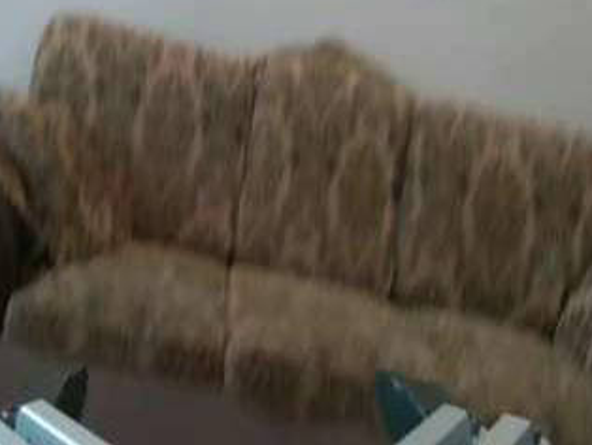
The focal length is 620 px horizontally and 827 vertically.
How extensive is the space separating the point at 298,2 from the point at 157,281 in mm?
1055

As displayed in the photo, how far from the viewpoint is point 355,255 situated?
200.9 cm

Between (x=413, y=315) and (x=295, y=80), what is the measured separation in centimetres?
67.3

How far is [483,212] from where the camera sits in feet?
6.717

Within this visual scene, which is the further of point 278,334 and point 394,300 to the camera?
point 394,300

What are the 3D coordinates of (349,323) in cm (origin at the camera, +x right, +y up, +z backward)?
(13.5, -19.6, -165.6)

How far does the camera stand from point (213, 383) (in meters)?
1.403

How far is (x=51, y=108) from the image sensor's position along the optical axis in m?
1.636

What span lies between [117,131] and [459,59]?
1.257 m

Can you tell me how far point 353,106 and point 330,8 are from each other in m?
0.376

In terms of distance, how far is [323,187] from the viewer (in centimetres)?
200.7

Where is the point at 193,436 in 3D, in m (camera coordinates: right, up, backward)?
(-0.145, -0.225, -0.856)

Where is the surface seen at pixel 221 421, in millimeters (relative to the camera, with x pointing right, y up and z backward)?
(-114, -223, -923)

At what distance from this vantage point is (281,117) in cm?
200.8

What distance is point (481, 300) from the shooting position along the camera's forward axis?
204.2cm

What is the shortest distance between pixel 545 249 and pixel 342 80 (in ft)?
2.484

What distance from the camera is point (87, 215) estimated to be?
1596 millimetres

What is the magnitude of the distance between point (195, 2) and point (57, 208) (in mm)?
939

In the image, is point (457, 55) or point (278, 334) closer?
point (278, 334)

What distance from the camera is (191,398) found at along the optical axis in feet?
3.181
